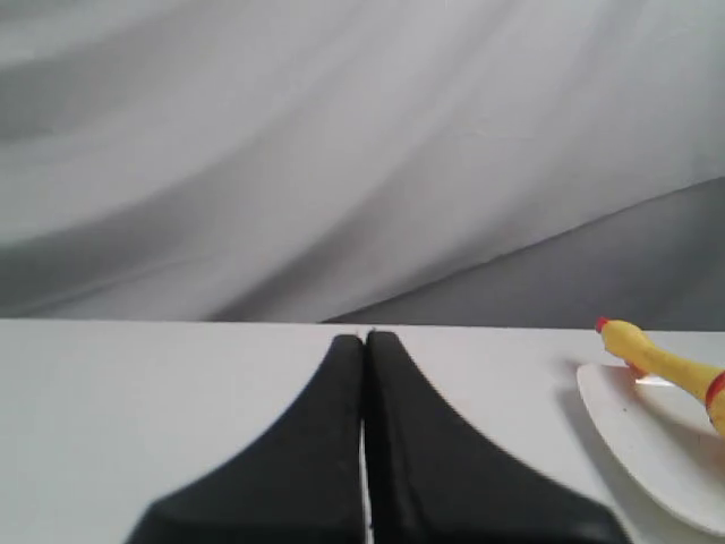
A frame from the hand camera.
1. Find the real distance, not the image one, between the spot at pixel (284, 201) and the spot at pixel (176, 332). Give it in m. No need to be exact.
0.21 meters.
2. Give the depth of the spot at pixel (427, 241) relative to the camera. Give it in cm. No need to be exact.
81 centimeters.
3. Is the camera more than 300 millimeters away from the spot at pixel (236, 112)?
Yep.
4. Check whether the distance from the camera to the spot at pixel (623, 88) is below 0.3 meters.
Nope.
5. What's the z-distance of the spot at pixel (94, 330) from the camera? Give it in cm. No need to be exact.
59 centimeters.
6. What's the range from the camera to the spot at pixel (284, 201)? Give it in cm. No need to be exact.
71 centimeters.
